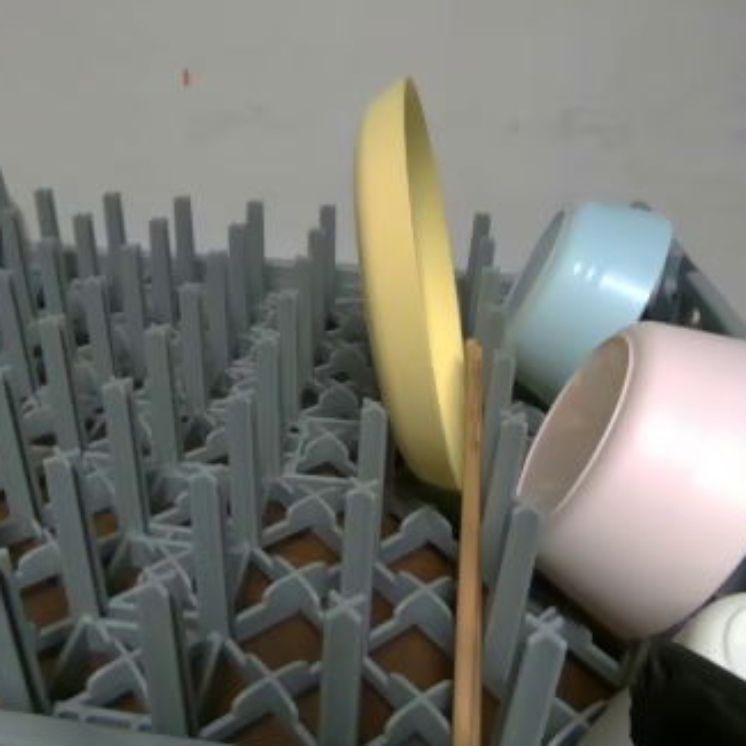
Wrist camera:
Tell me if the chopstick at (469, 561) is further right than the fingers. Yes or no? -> Yes.
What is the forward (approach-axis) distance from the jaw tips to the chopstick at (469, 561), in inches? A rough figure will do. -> That'd be 6 inches.
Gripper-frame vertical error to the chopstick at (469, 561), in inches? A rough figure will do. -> It's 4 inches down.
